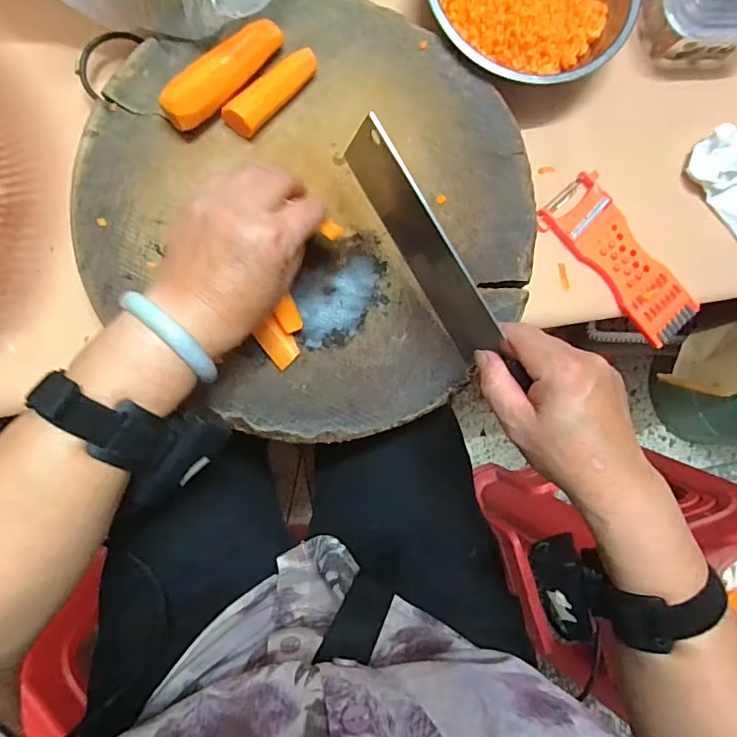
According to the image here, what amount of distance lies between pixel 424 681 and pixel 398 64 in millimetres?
437

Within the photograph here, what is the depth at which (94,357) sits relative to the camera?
0.293 meters

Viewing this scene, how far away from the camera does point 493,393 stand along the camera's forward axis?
1.077ft

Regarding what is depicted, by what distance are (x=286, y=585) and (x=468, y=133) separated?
397 millimetres

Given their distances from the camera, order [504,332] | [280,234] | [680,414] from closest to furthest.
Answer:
[280,234], [504,332], [680,414]

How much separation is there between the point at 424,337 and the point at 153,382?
0.210m

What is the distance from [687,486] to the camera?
836mm

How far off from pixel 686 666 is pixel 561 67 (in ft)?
1.499

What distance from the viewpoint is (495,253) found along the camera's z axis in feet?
1.355

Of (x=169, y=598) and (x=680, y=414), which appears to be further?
(x=680, y=414)

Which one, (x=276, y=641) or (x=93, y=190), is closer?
(x=276, y=641)

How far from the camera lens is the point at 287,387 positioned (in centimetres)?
39.6

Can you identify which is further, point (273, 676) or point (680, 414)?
point (680, 414)

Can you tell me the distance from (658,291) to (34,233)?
54.7 centimetres

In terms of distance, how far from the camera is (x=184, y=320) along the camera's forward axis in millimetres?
293

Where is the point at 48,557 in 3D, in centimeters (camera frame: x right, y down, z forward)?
(-16.4, 9.6, 26.3)

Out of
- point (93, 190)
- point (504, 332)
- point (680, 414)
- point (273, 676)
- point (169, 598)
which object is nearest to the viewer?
point (273, 676)

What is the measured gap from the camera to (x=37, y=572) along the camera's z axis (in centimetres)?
25.9

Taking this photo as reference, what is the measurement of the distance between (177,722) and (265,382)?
21.6 cm

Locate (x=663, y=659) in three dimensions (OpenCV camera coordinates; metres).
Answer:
(0.174, 0.171, 0.301)

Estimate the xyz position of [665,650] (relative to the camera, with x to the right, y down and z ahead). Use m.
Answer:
(0.174, 0.165, 0.299)

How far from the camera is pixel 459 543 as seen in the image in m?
0.454

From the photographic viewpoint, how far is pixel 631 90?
47.3cm
